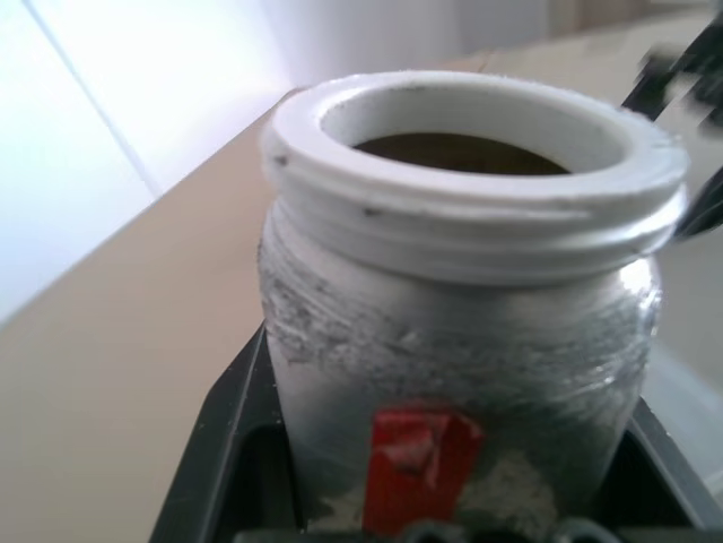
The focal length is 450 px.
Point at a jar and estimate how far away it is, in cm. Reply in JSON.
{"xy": [465, 226], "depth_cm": 4.9}
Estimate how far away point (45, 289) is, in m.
0.545
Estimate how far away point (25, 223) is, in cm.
52.3
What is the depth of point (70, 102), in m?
0.561
